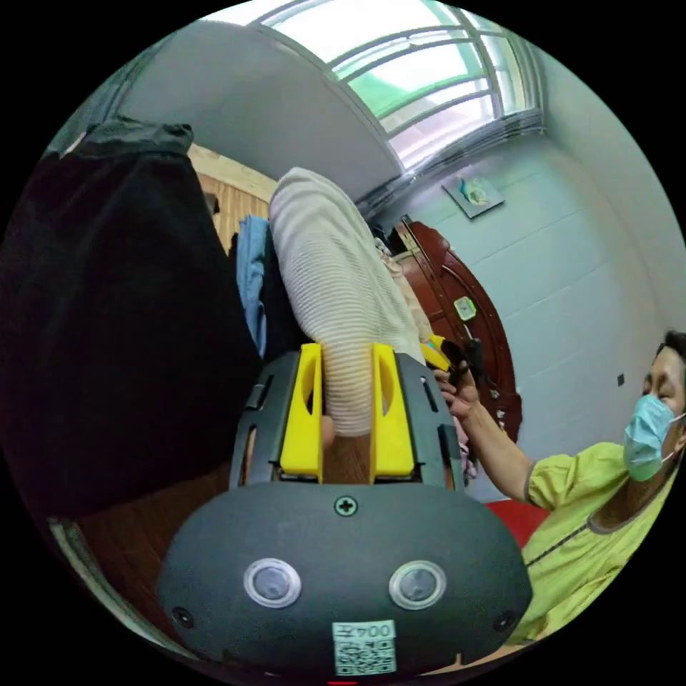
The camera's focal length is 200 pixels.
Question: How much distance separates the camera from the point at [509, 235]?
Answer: about 1.32 meters

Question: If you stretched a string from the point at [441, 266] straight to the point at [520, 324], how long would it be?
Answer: about 0.87 meters

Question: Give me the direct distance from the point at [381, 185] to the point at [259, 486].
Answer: about 2.36 meters

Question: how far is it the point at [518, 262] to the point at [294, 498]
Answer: about 2.16 meters

